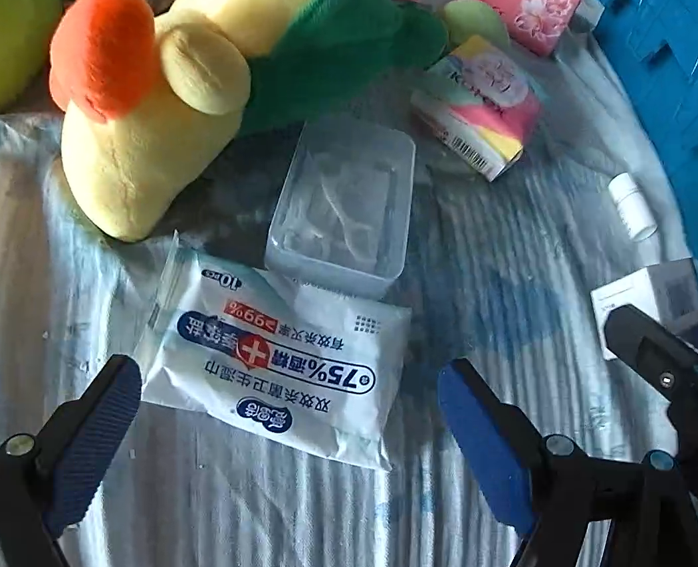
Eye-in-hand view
Question: Depth check: is pixel <453, 282> in front of pixel <174, 513> from the camera's point of view? Format: JSON
Answer: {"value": false}

Question: Depth check: is pixel <440, 213> in front of pixel <186, 207> from the camera's point of view? Format: JSON
Answer: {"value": false}

Question: Depth check: is pixel <526, 472> in front of pixel <348, 90> from the camera's point of view? Format: JSON
Answer: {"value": true}

